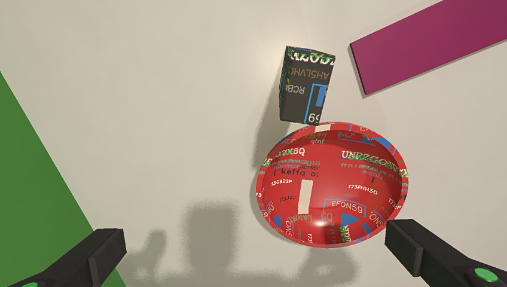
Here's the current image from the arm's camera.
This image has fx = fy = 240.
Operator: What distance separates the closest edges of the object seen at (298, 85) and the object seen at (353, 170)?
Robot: 0.6 in
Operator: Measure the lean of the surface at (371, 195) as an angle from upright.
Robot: 53°
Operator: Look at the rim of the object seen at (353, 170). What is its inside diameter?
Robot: 3.2 in
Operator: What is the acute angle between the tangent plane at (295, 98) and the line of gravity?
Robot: 90°
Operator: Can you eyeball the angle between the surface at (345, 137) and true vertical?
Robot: 56°
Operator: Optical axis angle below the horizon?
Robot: 66°
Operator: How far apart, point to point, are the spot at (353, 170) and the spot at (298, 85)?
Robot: 3.9 in
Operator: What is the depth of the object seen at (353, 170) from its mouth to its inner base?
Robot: 0.7 in
